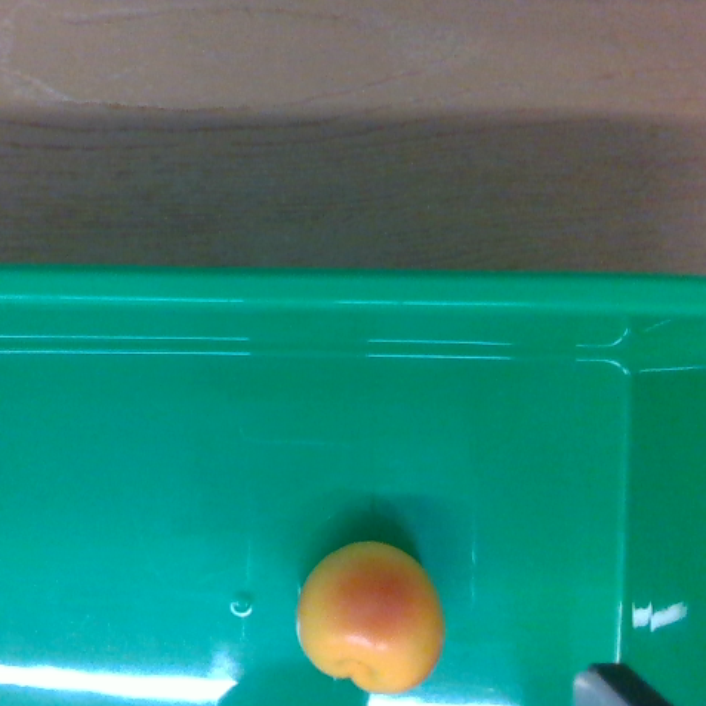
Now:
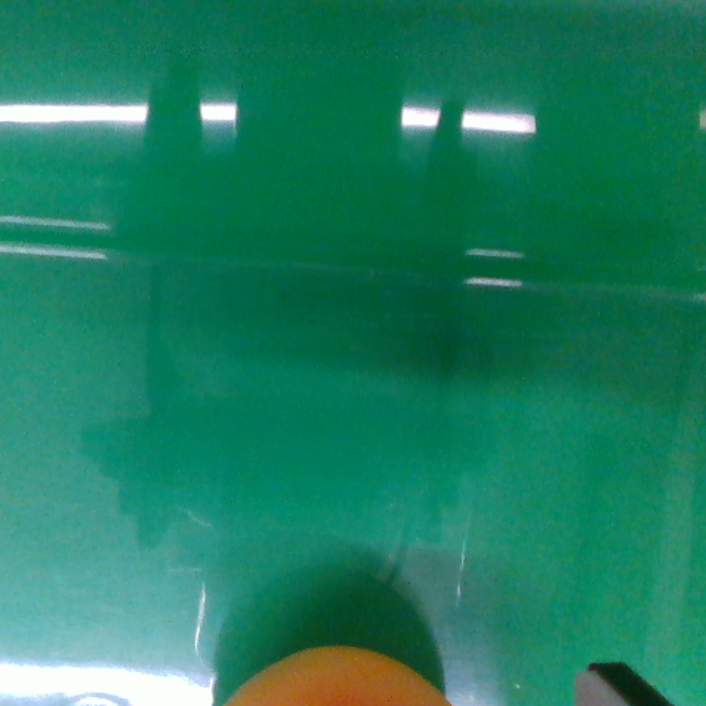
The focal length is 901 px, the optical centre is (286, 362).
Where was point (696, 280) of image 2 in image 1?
[538, 350]
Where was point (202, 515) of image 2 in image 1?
[292, 483]
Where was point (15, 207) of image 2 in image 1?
[191, 332]
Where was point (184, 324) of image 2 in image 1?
[278, 386]
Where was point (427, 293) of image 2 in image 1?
[402, 364]
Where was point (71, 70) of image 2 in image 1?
[217, 262]
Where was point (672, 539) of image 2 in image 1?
[536, 483]
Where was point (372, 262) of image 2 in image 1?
[373, 349]
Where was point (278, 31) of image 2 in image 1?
[320, 238]
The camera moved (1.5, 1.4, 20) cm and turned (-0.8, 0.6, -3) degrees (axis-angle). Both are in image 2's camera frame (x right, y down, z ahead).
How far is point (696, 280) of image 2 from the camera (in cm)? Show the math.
Same point in image 1: (538, 350)
Lens distortion: small
With the camera's turn undone = (538, 350) rotated by (0.8, -0.6, 3) degrees = (529, 350)
Parallax in x = 529 − 696 = -167 px
Pixels from centre = 529 − 286 = 243 px
Depth = (focal length × move right − pixels from centre × move ahead) ÷ parallax = (901 × 1.5 − 243 × 20) ÷ (-167) = (1351.5 − 4860) ÷ (-167) = -3508.5 ÷ (-167) = 21.0 cm
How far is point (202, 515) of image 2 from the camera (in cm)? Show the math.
Same point in image 1: (292, 483)
Lens distortion: small
With the camera's turn undone = (292, 483) rotated by (0.8, -0.6, 3) degrees = (277, 470)
Parallax in x = 277 − 202 = 75 px
Pixels from centre = 277 − 286 = -9 px
Depth = (focal length × move right − pixels from centre × move ahead) ÷ parallax = (901 × 1.5 − (-9) × 20) ÷ 75 = (1351.5 − (-180)) ÷ 75 = 1531.5 ÷ 75 = 20.4 cm
